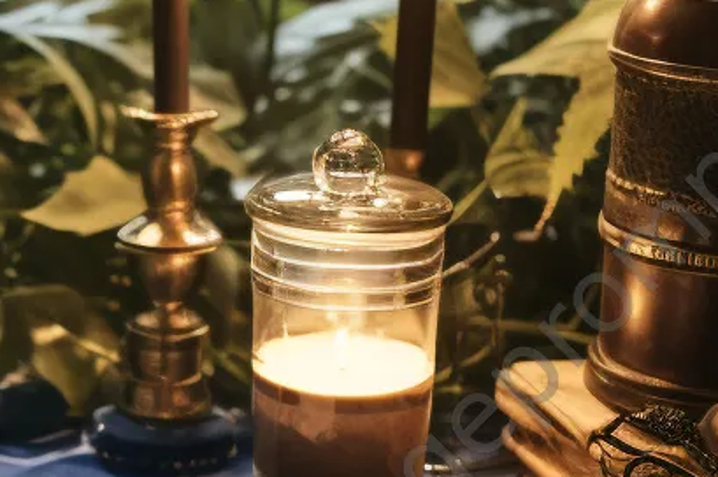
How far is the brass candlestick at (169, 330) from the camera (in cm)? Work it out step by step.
Endpoints: (167, 113), (165, 476)
True size: about 22.5 cm
Apparent size = sqrt((167 - 165)^2 + (476 - 113)^2) = 363 px
Focal length: about 1640 px
Depth = focal length * true size / apparent size = 1640 * 22.5 / 363 = 101.7 cm
